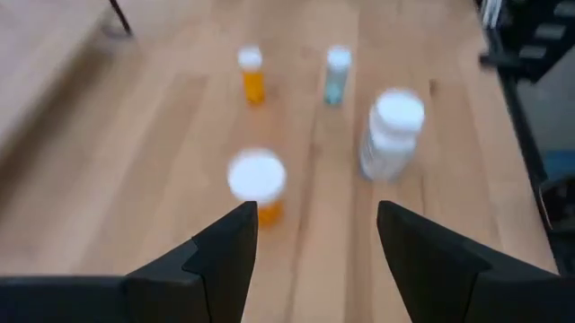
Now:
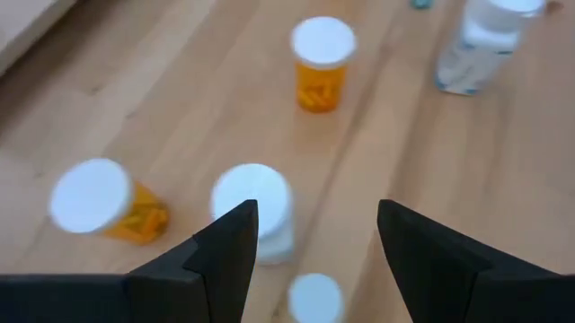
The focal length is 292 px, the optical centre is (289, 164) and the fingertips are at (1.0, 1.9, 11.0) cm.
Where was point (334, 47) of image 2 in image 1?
[267, 180]
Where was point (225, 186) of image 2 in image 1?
out of view
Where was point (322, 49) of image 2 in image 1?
[256, 184]
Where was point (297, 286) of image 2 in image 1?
out of view
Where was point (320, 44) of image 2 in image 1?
[254, 180]
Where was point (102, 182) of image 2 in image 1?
out of view
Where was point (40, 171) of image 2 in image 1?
out of view
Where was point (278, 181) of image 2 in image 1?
out of view
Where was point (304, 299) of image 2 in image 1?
out of view
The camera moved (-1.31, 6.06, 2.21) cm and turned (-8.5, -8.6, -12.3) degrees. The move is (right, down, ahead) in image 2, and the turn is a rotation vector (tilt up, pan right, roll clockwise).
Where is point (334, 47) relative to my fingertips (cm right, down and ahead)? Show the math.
Same point in image 1: (267, 180)
Lens distortion: small
With the camera's turn undone = (267, 180) rotated by (8.5, 8.6, 12.3) degrees = (312, 136)
Shift in y = 136 − 47 = 89 px
Pixels from centre = 136 − 164 = -28 px
Depth = (focal length × move down − pixels from centre × move ahead) ÷ shift = (292 × 6.06 − (-28) × 2.21) ÷ 89 = (1769.52 − (-61.88)) ÷ 89 = 1831.4 ÷ 89 = 20.6 cm
Right of the camera = (x − centre x) × depth ÷ focal length = (334 − 289) × 20.6 ÷ 292 = 3.2 cm
Down from the camera = (y − centre y) × depth ÷ focal length = (47 − 164) × 20.6 ÷ 292 = -8.3 cm
Offset = (right, down, depth) − fingertips = (3.2, -8.3, 20.6) − (1.0, 1.9, 11.0) = (2.2, -10.2, 9.6) cm
Is that point where the fingertips would close? no
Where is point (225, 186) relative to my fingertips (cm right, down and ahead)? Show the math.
Same point in image 1: out of view, so can't triangulate
Depth by eye ≈ 14.3 cm
Right of the camera = (x − centre x) × depth ÷ focal length = (225 − 289) × 14.3 ÷ 292 = -3.1 cm
Down from the camera = (y − centre y) × depth ÷ focal length = (186 − 164) × 14.3 ÷ 292 = 1.1 cm
Offset = (right, down, depth) − fingertips = (-3.1, 1.1, 14.3) − (1.0, 1.9, 11.0) = (-4.1, -0.8, 3.3) cm
Is that point where the fingertips would close? no
